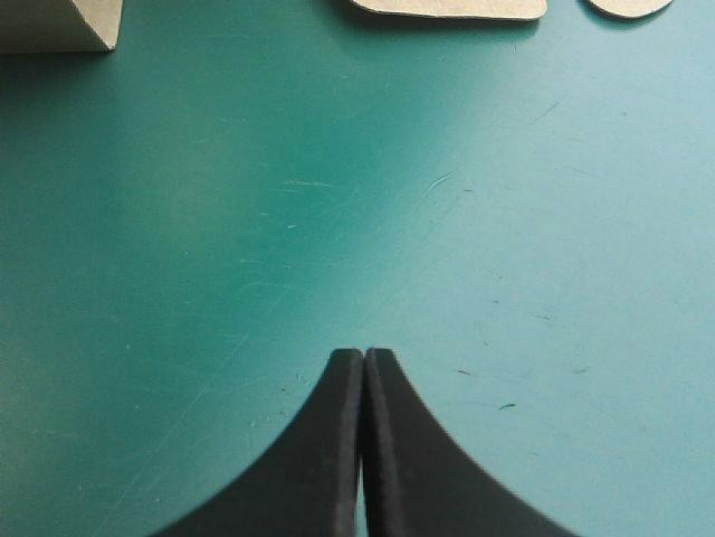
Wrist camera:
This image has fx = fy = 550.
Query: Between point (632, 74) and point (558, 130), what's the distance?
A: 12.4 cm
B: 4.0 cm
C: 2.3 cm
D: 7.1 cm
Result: D: 7.1 cm
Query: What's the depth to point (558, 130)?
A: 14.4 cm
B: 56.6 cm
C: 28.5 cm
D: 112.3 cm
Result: C: 28.5 cm
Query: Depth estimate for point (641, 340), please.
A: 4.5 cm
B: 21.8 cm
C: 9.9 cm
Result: B: 21.8 cm
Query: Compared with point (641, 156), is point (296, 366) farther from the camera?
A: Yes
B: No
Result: B: No
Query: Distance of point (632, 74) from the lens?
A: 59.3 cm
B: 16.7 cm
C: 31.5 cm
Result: C: 31.5 cm
